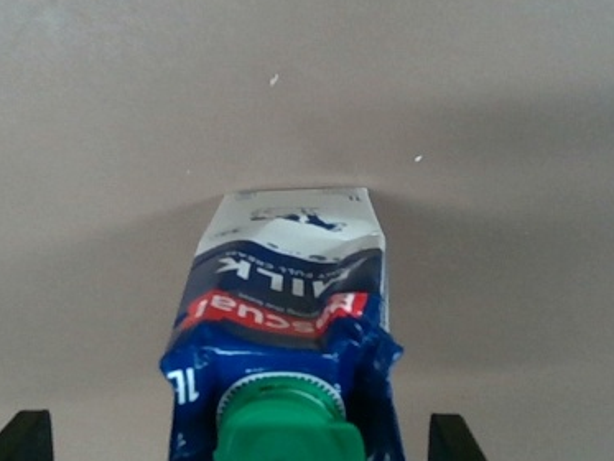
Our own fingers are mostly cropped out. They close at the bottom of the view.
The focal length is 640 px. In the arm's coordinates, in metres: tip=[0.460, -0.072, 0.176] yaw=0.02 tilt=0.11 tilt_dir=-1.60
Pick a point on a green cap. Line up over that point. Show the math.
Green cap: pixel (292, 456)
Going straight down, the gripper lands at: (240, 450)
Gap right in the picture ≈ 0.013 m
Gap up in the picture ≈ 0.011 m
Picture right, in the arm's axes = (cos(yaw), sin(yaw)) = (cos(0.02), sin(0.02)) = (1.000, 0.020)
Picture up, in the arm's axes = (-sin(yaw), cos(yaw)) = (-0.020, 1.000)
Move = gap right × picture right + gap up × picture up = 0.013 × (1.000, 0.020) + 0.011 × (-0.020, 1.000) = (0.013, 0.011) m
Target = tip + move = (0.460, -0.072) + (0.013, 0.011) = (0.473, -0.061) m
Length of the move = √(0.013² + 0.011²) = 0.017 m
Lined up already (within 0.02 m)? 0.017 < 0.02, so yes
